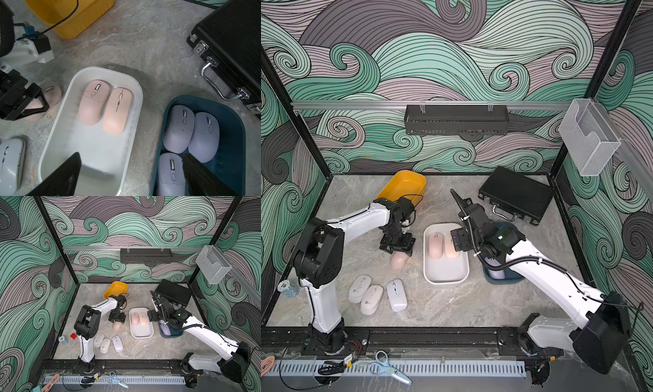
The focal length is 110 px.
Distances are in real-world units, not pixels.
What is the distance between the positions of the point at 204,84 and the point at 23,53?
1.387 feet

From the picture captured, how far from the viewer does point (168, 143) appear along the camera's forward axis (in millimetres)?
257

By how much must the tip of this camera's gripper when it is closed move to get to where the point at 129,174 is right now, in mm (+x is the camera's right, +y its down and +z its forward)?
(-3, 120, 167)

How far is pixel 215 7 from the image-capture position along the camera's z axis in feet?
1.270

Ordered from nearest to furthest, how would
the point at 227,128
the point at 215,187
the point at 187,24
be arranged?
1. the point at 215,187
2. the point at 227,128
3. the point at 187,24

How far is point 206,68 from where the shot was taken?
309 millimetres

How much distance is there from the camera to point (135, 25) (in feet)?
1.179

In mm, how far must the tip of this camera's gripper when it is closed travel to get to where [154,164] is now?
140

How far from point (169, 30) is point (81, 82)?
313 mm

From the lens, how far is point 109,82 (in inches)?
11.65

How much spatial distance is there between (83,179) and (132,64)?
30.3 centimetres

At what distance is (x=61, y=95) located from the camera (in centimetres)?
29.6

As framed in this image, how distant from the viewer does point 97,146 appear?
0.900 ft

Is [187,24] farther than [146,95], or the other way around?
[187,24]

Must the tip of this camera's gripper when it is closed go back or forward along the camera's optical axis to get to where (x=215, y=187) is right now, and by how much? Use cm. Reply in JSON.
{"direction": "back", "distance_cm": 3.3}

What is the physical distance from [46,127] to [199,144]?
373 millimetres

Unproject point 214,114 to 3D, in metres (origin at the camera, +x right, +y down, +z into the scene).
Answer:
(0.204, 0.037, 0.271)

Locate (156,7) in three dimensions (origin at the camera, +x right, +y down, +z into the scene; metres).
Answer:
(0.088, -0.294, 0.380)

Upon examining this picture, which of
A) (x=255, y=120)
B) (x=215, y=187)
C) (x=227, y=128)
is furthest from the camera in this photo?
(x=255, y=120)

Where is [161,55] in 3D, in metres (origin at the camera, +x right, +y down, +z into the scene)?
(0.093, -0.120, 0.337)

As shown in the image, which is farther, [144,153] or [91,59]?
[91,59]

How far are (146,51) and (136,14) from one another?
0.449 feet

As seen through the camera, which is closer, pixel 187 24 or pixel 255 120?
pixel 255 120

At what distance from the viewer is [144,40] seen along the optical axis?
348 millimetres

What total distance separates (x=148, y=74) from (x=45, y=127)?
30.8 cm

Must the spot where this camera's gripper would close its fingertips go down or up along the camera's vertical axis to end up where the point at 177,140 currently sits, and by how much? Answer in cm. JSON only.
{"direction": "down", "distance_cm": 3.8}

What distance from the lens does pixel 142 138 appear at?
28.3 cm
